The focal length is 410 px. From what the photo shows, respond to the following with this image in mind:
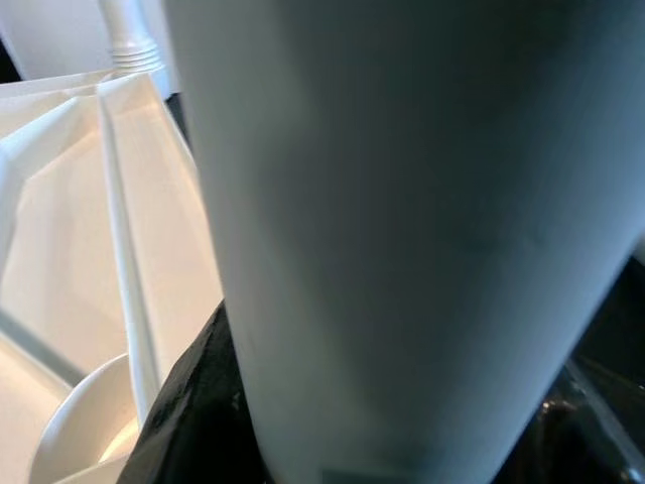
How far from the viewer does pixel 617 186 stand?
5.0cm

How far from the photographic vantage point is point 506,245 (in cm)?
5.1

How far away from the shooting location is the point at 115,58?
36.4 centimetres

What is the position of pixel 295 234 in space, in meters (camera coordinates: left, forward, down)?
(0.003, 0.053, 0.000)

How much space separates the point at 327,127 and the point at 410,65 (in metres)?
0.011

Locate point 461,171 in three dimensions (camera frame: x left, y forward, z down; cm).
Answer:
(-1.6, 4.7, -0.8)

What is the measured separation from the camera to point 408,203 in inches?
1.91

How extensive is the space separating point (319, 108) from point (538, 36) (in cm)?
2.4

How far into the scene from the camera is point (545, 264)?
0.053 meters

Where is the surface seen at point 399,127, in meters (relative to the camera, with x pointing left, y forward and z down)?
(-0.009, 0.046, -0.012)

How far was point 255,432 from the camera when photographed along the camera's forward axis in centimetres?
6.3

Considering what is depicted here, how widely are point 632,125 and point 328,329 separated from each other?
4.4cm

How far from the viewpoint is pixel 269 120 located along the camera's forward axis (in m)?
0.049

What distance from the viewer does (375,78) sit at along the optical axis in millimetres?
45

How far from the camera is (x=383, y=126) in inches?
1.81

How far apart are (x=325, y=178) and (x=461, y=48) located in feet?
0.067

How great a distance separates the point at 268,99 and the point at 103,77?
404 millimetres

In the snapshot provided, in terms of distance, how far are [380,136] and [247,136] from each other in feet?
0.054
